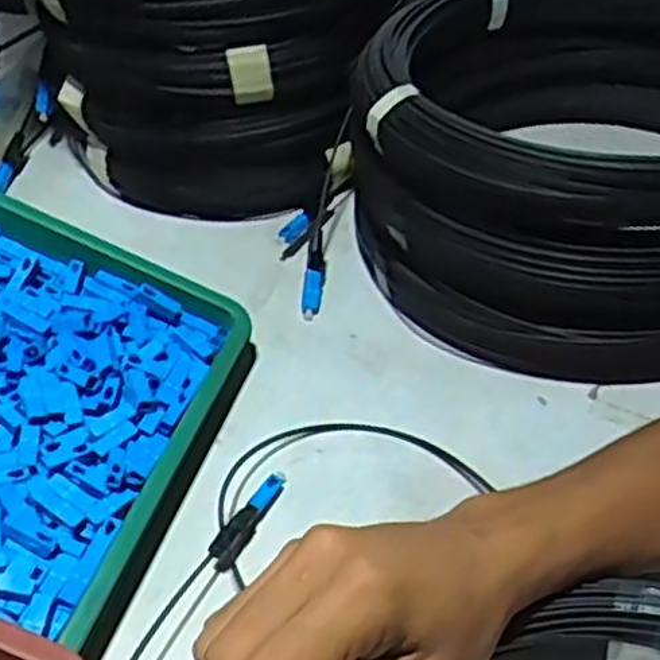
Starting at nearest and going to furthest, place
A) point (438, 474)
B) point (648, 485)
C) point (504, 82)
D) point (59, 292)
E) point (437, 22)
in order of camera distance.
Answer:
point (648, 485), point (438, 474), point (59, 292), point (437, 22), point (504, 82)

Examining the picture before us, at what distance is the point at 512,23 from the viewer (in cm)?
63.1

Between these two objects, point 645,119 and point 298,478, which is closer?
point 298,478

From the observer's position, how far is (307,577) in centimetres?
27.9

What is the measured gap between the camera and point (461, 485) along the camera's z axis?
44.0 centimetres

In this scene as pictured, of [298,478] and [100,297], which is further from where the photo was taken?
[100,297]

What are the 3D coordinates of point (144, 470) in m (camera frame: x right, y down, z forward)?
(-0.092, 0.070, 0.431)

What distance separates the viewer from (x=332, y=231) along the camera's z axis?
0.63m

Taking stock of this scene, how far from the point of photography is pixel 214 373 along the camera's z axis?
488 mm

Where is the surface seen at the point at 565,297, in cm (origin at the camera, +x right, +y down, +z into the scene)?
(12.4, -1.7, 45.1)

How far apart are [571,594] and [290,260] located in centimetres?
32.4

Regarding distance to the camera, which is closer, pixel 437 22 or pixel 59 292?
pixel 59 292

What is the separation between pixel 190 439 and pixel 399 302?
15.8 cm

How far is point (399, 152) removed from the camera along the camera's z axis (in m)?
0.48

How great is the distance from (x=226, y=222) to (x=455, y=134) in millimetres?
230

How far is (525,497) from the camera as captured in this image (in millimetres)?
340

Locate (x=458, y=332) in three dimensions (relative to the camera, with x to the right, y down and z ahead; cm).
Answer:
(7.5, 0.1, 50.4)

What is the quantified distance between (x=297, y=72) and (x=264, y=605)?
38.0cm

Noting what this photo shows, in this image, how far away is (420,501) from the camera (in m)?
0.44

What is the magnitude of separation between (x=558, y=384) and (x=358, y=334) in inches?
4.92

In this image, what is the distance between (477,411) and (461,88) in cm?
27.2

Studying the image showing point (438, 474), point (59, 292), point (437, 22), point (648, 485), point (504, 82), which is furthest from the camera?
point (504, 82)

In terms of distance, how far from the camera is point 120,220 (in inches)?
25.66
